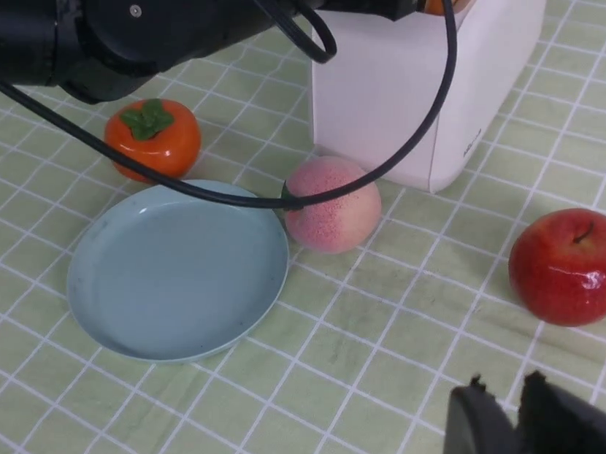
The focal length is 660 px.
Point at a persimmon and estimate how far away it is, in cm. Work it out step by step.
Position in the image: (152, 128)
Opposite edges: (118, 111), (198, 153)
Span in the image = √((198 - 118)² + (153 - 111)²) = 90 px
Physical span ≈ 8.2 cm
Distance = focal length · physical span / span in the image = 660 · 8.2 / 90 = 60.1 cm
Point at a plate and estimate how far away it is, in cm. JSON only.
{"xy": [179, 265], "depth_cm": 56.7}
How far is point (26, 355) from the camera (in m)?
0.542
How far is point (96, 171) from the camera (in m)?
0.665
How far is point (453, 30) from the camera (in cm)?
43.6
